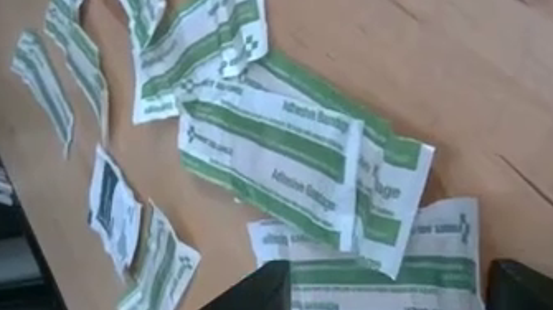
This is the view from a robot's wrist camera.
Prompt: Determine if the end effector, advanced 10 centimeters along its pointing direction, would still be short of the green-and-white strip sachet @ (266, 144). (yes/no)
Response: no

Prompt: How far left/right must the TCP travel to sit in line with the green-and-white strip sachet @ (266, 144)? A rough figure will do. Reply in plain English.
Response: 3 centimeters to the left, approximately.

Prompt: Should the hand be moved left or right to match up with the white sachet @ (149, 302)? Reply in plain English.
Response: Left, I think.

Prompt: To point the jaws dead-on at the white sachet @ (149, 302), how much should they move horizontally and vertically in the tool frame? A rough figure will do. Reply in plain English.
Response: To center the white sachet @ (149, 302) on the tool axis, the gripper moves 10 centimeters to the left and 8 centimeters down.

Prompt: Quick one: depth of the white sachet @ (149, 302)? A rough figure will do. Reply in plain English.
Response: I'd say 24 centimeters.

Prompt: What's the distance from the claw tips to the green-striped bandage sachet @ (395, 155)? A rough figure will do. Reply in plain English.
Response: The fingertips are 3 centimeters from the green-striped bandage sachet @ (395, 155).

